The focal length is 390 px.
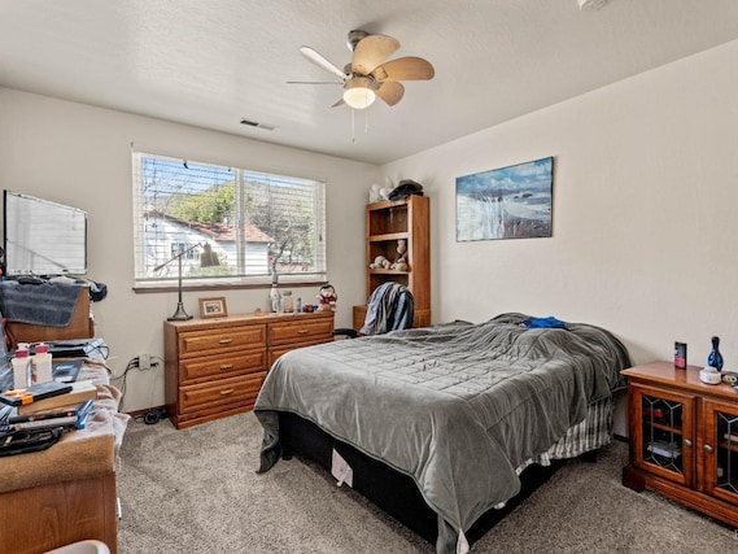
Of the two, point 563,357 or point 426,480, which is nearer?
point 426,480

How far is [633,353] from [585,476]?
96 centimetres

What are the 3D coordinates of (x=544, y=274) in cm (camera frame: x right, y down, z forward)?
(149, -2, 331)

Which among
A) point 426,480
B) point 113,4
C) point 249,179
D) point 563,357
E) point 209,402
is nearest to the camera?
point 426,480

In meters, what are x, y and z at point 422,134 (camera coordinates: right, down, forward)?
(0.53, -1.43, 3.87)

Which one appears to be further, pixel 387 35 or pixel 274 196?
pixel 274 196

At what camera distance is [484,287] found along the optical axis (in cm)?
382

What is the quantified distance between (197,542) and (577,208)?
10.8ft

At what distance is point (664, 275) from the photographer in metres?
2.62

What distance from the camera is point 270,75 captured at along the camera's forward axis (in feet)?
8.61

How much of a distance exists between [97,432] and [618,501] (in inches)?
99.5

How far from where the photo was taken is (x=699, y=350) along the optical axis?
8.08 feet

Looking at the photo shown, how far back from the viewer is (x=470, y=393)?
1800 millimetres

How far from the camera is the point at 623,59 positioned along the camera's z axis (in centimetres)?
248

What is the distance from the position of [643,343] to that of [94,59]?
13.4ft

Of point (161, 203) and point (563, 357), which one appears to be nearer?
point (563, 357)

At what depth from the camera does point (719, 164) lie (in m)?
2.38

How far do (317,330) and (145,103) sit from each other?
8.07 feet

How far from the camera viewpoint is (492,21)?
6.83 feet

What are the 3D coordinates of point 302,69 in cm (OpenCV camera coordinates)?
(-44, -137, 254)

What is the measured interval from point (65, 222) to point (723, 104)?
4.33 m

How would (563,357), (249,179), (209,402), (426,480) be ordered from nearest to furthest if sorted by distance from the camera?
(426,480), (563,357), (209,402), (249,179)

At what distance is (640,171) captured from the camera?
8.97 ft
